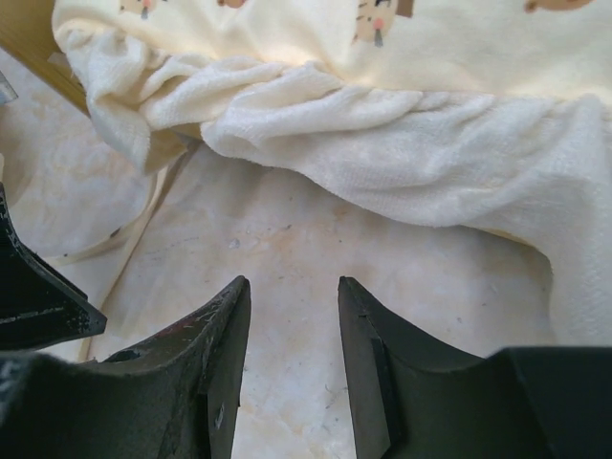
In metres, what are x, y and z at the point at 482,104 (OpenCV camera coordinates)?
(0.067, -0.049, 0.141)

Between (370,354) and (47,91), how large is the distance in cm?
49.9

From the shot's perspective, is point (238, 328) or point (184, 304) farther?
point (184, 304)

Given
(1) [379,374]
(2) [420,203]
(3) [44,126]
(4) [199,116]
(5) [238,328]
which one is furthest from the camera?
(3) [44,126]

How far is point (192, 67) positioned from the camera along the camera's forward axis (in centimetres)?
18.8

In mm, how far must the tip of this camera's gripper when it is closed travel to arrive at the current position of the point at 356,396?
53

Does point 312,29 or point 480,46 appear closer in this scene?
point 480,46

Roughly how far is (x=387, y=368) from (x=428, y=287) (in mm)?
175

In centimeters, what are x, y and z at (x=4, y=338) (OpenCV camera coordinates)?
(-17.1, 6.0, 21.1)

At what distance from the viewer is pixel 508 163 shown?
13.2cm

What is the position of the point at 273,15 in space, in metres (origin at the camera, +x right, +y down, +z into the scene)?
(-0.015, -0.101, 0.174)

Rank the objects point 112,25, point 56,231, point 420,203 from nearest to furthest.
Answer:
point 420,203 → point 112,25 → point 56,231

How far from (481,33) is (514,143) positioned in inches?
1.60

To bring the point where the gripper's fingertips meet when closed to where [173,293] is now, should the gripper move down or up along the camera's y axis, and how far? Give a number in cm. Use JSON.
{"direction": "down", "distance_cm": 2.6}

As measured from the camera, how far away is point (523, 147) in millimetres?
131

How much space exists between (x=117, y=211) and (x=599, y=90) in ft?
1.10

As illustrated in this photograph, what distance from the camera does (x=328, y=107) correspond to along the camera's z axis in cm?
15.4

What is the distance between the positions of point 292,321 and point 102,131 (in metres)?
0.16

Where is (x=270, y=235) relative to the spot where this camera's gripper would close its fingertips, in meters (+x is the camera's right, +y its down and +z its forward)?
(-0.023, -0.018, 0.128)

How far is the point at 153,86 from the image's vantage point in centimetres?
19.3

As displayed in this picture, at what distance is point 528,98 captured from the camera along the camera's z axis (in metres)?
0.14

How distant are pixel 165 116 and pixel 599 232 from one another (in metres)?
0.19

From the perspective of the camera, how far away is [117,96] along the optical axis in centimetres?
18.9

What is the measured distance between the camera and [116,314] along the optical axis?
0.29m

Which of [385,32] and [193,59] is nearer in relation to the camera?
[385,32]

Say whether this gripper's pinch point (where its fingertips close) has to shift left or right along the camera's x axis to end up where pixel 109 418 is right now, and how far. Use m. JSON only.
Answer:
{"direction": "left", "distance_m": 0.020}

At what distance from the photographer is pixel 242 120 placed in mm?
165
